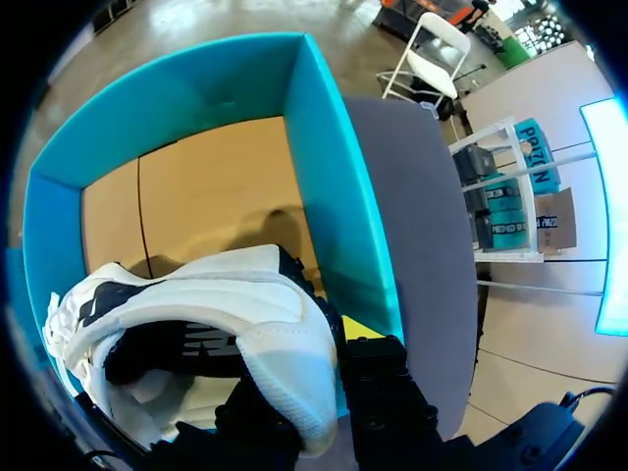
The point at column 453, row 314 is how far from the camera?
Roughly 0.323 m

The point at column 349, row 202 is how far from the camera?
Roughly 0.131 m

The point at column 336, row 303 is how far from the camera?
Roughly 0.220 m

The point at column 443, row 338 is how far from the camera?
Roughly 0.314 m

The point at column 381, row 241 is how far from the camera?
Roughly 0.117 m

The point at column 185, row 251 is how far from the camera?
Roughly 0.197 m

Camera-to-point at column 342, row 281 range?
Roughly 0.180 m

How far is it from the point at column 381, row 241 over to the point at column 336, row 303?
Roughly 0.125 m

